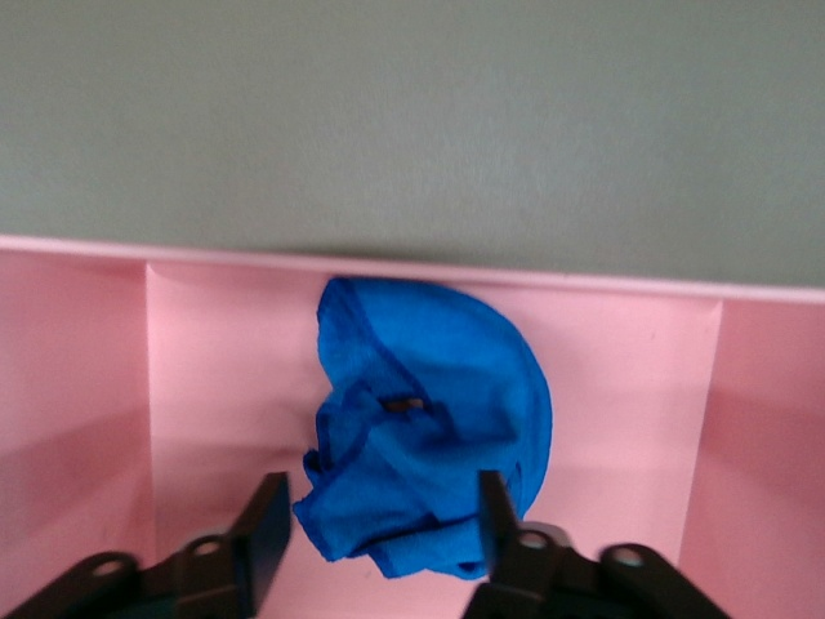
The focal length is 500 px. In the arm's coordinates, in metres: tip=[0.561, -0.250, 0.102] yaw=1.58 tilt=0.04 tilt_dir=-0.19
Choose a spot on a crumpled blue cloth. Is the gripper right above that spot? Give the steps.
Crumpled blue cloth: pixel (432, 418)
Spot straight below the gripper: (393, 408)
Error right in the picture ≈ 0.019 m
Error up in the picture ≈ -0.004 m
Picture right, in the arm's axes = (cos(yaw), sin(yaw)) = (cos(1.58), sin(1.58)) = (-0.009, 1.000)
Picture up, in the arm's axes = (-sin(yaw), cos(yaw)) = (-1.000, -0.009)
Move = error right × picture right + error up × picture up = 0.019 × (-0.009, 1.000) + (-0.004) × (-1.000, -0.009) = (0.004, 0.019) m
Target = tip + move = (0.561, -0.250) + (0.004, 0.019) = (0.565, -0.231) m
Distance to move = √(0.004² + 0.019²) = 0.019 m
Lined up (within 0.02 m)? 0.019 < 0.02, so yes
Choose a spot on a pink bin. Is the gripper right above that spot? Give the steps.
Pink bin: pixel (645, 388)
Spot straight below the gripper: (393, 408)
Error right in the picture ≈ 0.136 m
Error up in the picture ≈ 0.000 m
Picture right, in the arm's axes = (cos(yaw), sin(yaw)) = (cos(1.58), sin(1.58)) = (-0.009, 1.000)
Picture up, in the arm's axes = (-sin(yaw), cos(yaw)) = (-1.000, -0.009)
Move = error right × picture right + error up × picture up = 0.136 × (-0.009, 1.000) + 0.000 × (-1.000, -0.009) = (-0.001, 0.136) m
Target = tip + move = (0.561, -0.250) + (-0.001, 0.136) = (0.560, -0.114) m
Distance to move = √((-0.001)² + 0.136²) = 0.136 m
Lined up (within 0.02 m)? 0.136 ≥ 0.02, so no
